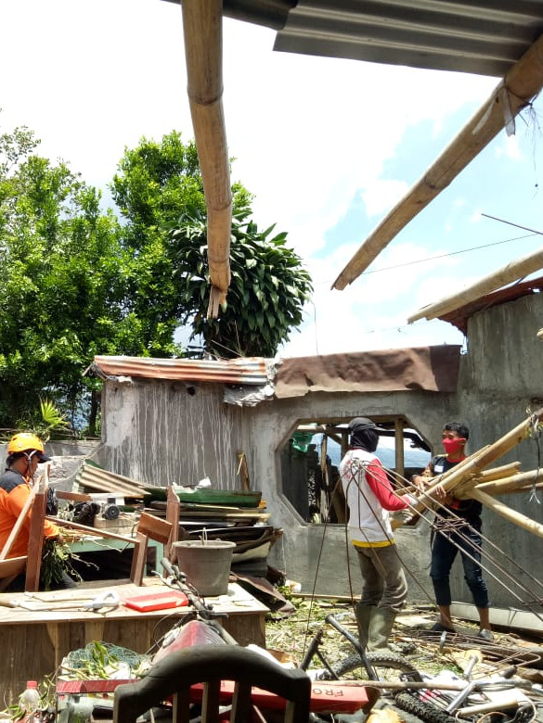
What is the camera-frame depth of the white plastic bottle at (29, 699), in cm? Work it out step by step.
Opposite edges: (33, 680), (26, 717)
True size across the view ≈ 20.0 cm
Size in the image = sqrt((33 - 26)^2 + (717 - 680)^2) = 38 px
Focal length ≈ 640 px
Distance = focal length * true size / size in the image = 640 * 20.0 / 38 = 336.8 cm
